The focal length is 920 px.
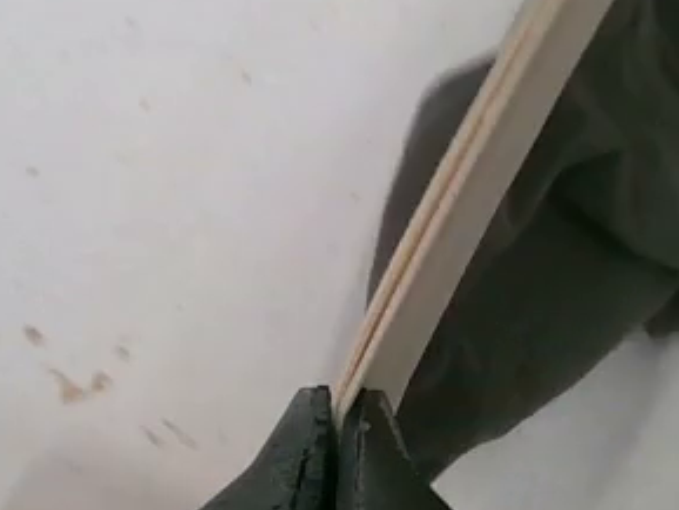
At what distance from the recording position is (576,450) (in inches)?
11.97

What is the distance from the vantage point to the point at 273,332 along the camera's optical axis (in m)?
0.347

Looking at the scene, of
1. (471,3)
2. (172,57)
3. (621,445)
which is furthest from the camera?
(172,57)

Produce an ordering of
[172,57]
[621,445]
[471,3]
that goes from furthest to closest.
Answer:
[172,57] > [471,3] > [621,445]

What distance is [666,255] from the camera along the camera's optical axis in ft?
0.940

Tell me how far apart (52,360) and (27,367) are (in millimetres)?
12

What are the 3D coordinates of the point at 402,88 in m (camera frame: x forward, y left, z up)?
(0.354, -0.025, 0.065)

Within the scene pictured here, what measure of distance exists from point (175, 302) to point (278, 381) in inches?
2.14

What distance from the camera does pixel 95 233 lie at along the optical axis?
382 mm

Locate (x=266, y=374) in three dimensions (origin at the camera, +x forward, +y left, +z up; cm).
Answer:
(34.5, 2.7, -4.5)

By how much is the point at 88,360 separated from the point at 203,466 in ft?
0.217

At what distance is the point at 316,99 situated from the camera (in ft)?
1.196

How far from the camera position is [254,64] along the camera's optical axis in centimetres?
37.7

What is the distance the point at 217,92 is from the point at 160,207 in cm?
5.2

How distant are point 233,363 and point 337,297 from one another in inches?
1.84

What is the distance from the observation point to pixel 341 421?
0.128 m

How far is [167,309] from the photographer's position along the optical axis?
1.193ft

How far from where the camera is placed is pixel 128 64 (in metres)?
0.396

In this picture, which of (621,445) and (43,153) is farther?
(43,153)

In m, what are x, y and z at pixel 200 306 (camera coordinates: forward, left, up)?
(0.360, 0.053, -0.020)

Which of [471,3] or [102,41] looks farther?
[102,41]

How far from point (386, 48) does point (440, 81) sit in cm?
2.7

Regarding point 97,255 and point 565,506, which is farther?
point 97,255
